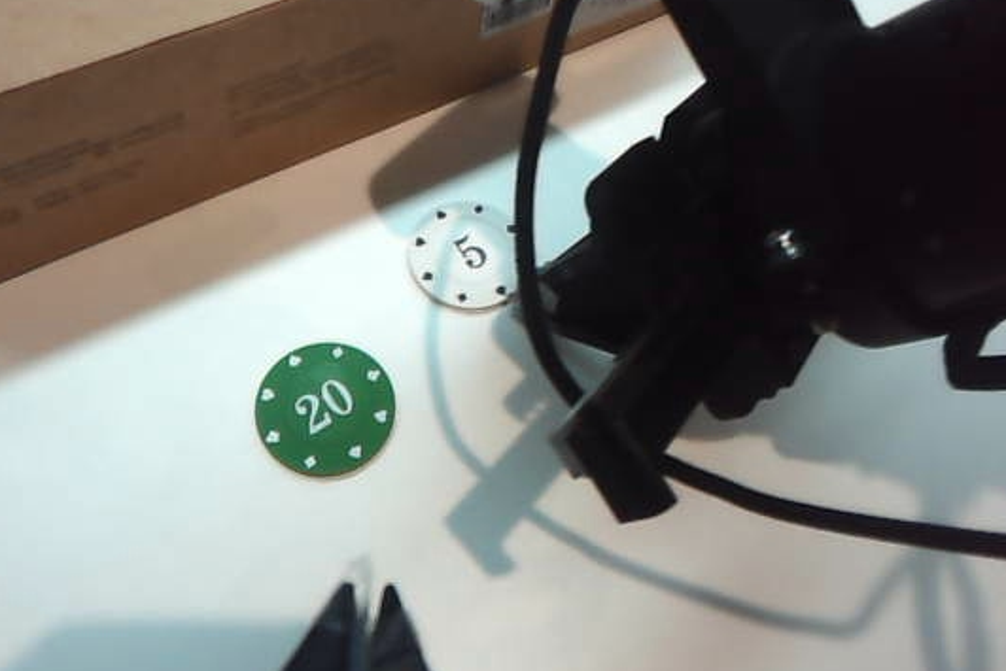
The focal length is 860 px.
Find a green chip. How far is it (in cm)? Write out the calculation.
Location: (324, 401)
Opposite edges: (256, 409), (394, 409)
Size in the image = 394 - 256 = 138 px
Actual size ≈ 3.8 cm
Depth = focal length × actual size / size in the image = 860 × 3.8 / 138 = 23.7 cm
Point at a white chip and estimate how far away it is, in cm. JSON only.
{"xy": [462, 250], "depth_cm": 26.7}
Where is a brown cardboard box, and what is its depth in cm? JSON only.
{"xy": [67, 65], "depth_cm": 20.4}
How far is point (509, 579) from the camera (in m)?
0.222
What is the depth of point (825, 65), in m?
0.156
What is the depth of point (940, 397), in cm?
25.9
